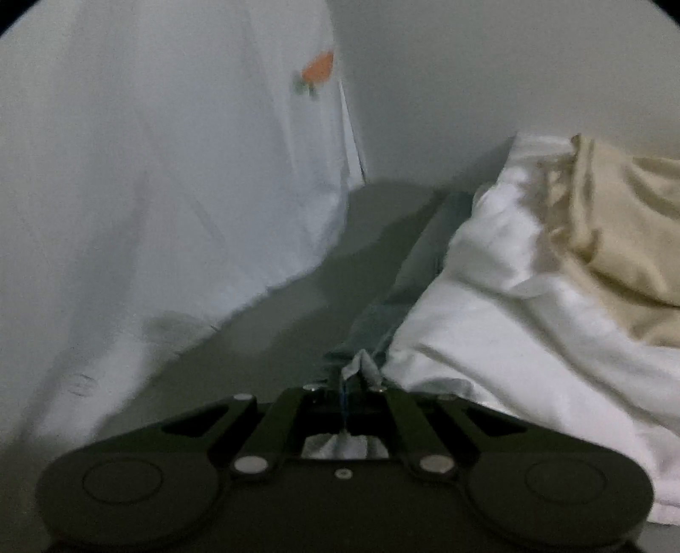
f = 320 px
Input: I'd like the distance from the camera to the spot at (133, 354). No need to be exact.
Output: 304 mm
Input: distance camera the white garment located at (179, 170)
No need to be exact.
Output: 281 mm
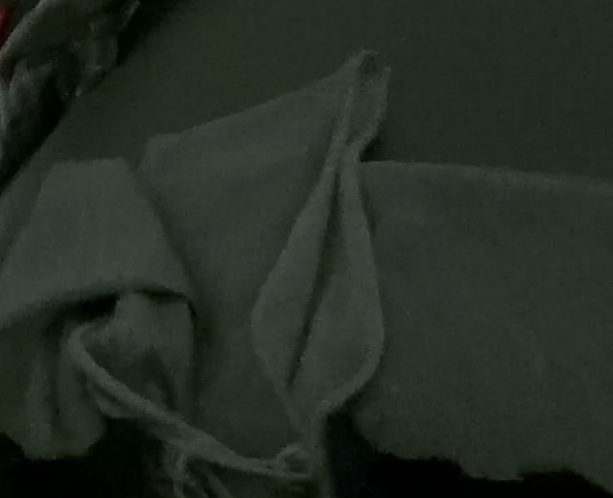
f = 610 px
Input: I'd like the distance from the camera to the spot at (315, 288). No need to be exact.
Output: 163 mm
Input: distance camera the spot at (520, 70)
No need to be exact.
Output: 196 mm
